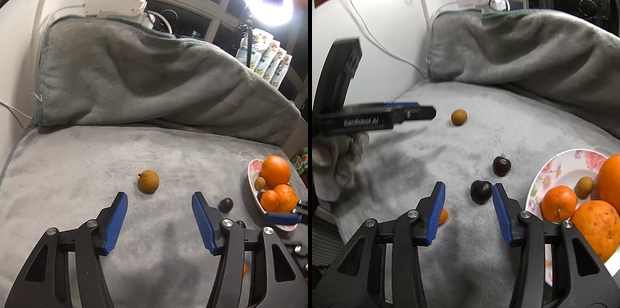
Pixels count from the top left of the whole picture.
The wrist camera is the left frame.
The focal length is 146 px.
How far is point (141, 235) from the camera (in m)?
0.147
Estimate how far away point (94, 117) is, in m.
0.238
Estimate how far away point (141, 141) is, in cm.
25.4
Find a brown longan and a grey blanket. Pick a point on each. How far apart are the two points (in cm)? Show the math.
Brown longan: pixel (148, 181), depth ≈ 18.1 cm
Grey blanket: pixel (92, 166), depth ≈ 19.1 cm
Offset across the image ≈ 8.4 cm
Depth offset = 19.1 - 18.1 = 1.0 cm
Total distance = √(offset across the image² + depth offset²) = √(8.4² + 1.0²) = 8.5 cm
